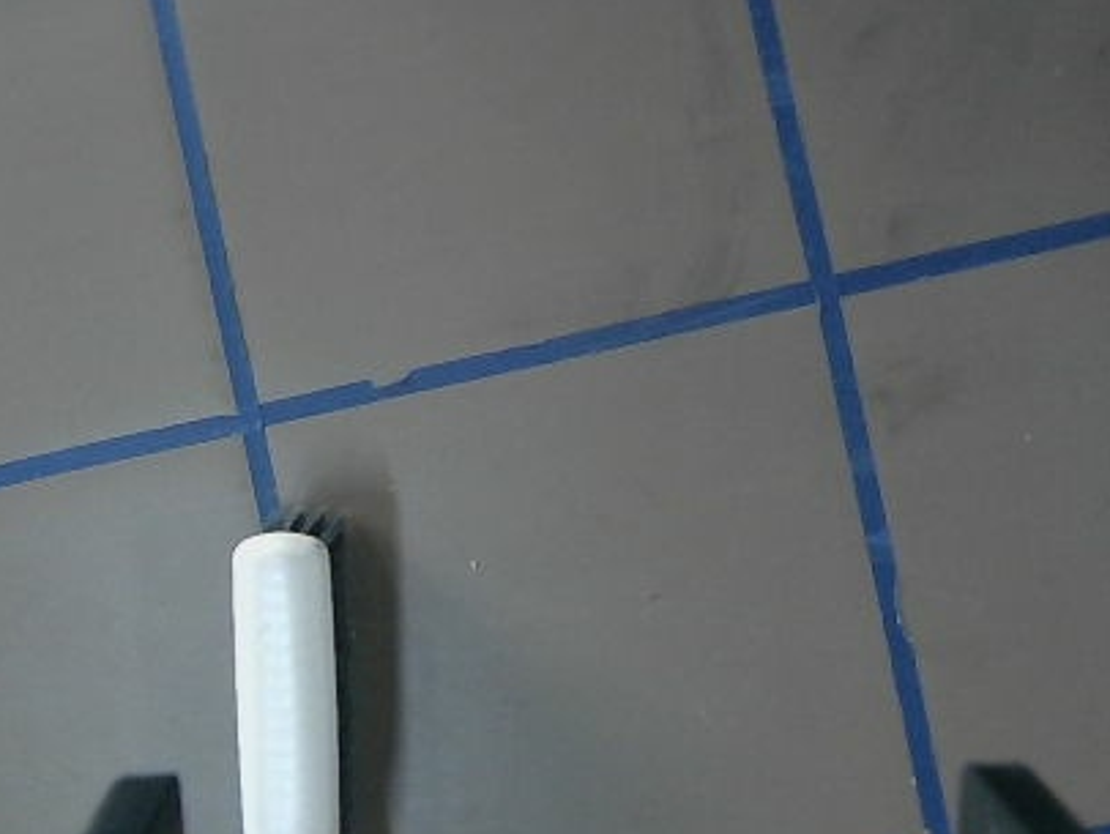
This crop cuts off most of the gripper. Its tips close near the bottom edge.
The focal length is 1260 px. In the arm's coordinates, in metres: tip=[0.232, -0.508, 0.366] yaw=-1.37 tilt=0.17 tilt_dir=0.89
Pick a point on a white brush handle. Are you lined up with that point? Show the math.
White brush handle: pixel (285, 652)
Where the gripper would land: (602, 513)
Offset right in the picture ≈ -0.120 m
Offset up in the picture ≈ -0.046 m
Picture right, in the arm's axes = (cos(yaw), sin(yaw)) = (cos(-1.37), sin(-1.37)) = (0.199, -0.980)
Picture up, in the arm's axes = (-sin(yaw), cos(yaw)) = (0.980, 0.199)
Move = offset right · picture right + offset up · picture up = -0.120 · (0.199, -0.980) + (-0.046) · (0.980, 0.199) = (-0.069, 0.108) m
Goal = tip + move = (0.232, -0.508) + (-0.069, 0.108) = (0.163, -0.400) m
Distance to move = √((-0.069)² + 0.108²) = 0.128 m
Lined up (within 0.02 m)? 0.128 ≥ 0.02, so no
